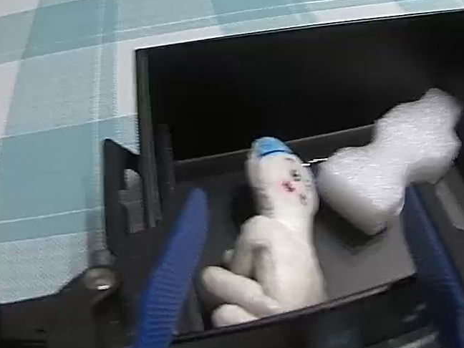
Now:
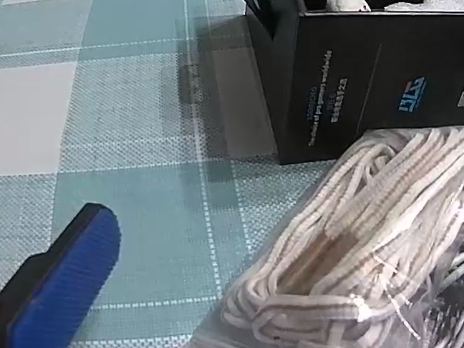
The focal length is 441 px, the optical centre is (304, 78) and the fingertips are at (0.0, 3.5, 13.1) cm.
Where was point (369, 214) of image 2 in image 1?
out of view
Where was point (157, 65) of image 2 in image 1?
[66, 252]
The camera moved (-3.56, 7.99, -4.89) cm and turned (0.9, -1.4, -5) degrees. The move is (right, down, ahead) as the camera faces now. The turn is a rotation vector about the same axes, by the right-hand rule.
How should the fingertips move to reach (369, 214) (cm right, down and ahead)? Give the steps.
Same point in image 1: out of view, so can't triangulate
Depth ≈ 12.4 cm
Right of the camera ≈ 1.9 cm
Down from the camera ≈ 4.0 cm
Offset = (right, down, depth) − fingertips = (1.9, 4.0, 12.4) − (0.0, 3.5, 13.1) = (1.9, 0.5, -0.7) cm
Would closing now pinch that exact spot? yes
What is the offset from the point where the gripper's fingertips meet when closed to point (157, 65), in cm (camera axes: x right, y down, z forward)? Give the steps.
Same point in image 1: (66, 252)
Lens distortion: too large to triangulate
Depth ≈ 22.2 cm
Right of the camera ≈ -7.7 cm
Down from the camera ≈ -0.7 cm
Offset = (right, down, depth) − fingertips = (-7.7, -0.7, 22.2) − (0.0, 3.5, 13.1) = (-7.7, -4.2, 9.1) cm
Would closing now pinch that exact spot? no
